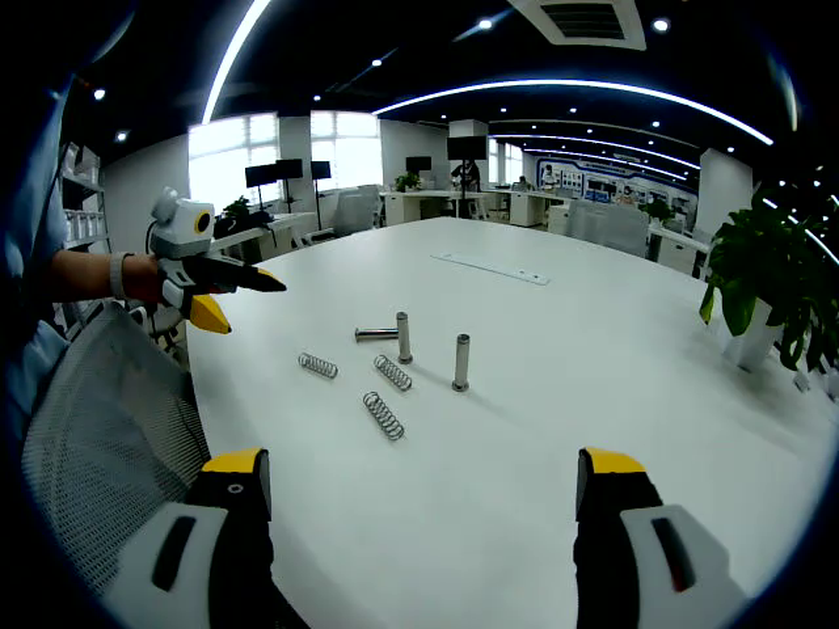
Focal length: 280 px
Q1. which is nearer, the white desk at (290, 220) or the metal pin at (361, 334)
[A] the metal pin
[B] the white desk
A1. A

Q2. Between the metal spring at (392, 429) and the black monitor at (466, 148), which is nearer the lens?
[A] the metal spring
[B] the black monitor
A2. A

